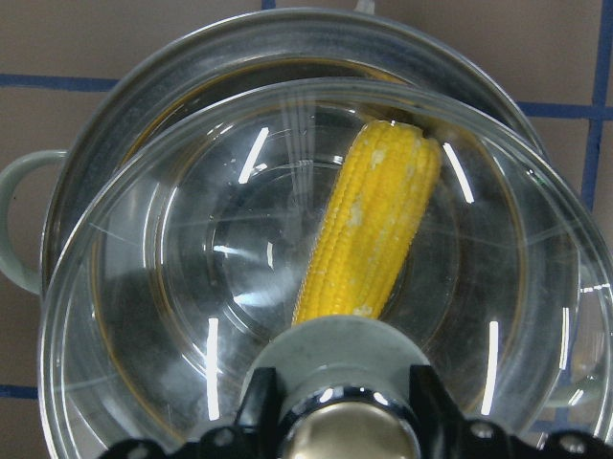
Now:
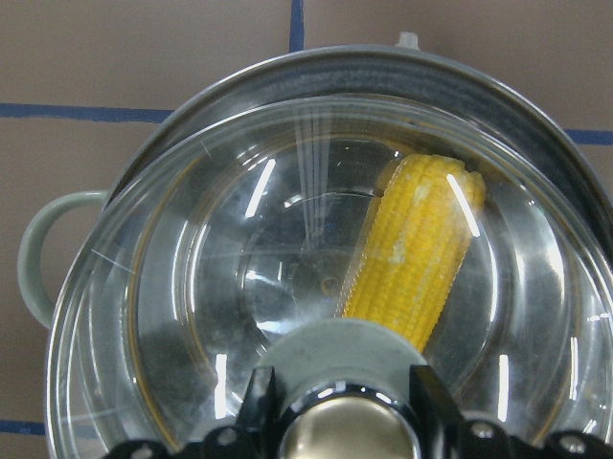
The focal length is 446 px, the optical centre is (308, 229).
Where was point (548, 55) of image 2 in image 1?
[515, 28]
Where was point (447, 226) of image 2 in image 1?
[402, 189]
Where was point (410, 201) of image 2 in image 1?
[367, 165]
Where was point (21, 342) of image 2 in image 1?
out of view
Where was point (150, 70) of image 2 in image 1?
[123, 39]
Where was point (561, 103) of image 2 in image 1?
[527, 76]
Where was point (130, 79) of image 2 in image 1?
[103, 49]
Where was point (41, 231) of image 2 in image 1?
[7, 191]
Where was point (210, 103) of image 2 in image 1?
[166, 65]
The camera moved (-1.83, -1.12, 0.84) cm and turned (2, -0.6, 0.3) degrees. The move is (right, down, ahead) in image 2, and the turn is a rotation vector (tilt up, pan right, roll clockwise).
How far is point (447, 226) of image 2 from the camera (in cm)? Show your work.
In image 1: (402, 189)
Lens distortion: small
Without the rotation = (402, 189) rotated by (-2, 0.6, -0.3) degrees = (406, 204)
Parallax in x = 406 - 447 = -41 px
Pixels from centre = 406 - 308 = 98 px
Depth = (focal length · move right - pixels from centre · move ahead) / parallax = (446 · (-1.83) - 98 · 0.84) / (-41) = (-816.18 - 82.32) / (-41) = -898.5 / (-41) = 21.9 cm
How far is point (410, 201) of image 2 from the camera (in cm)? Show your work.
In image 1: (367, 165)
Lens distortion: small
Without the rotation = (367, 165) rotated by (-2, 0.6, -0.3) degrees = (371, 180)
Parallax in x = 371 - 410 = -39 px
Pixels from centre = 371 - 308 = 63 px
Depth = (focal length · move right - pixels from centre · move ahead) / parallax = (446 · (-1.83) - 63 · 0.84) / (-39) = (-816.18 - 52.92) / (-39) = -869.1 / (-39) = 22.3 cm
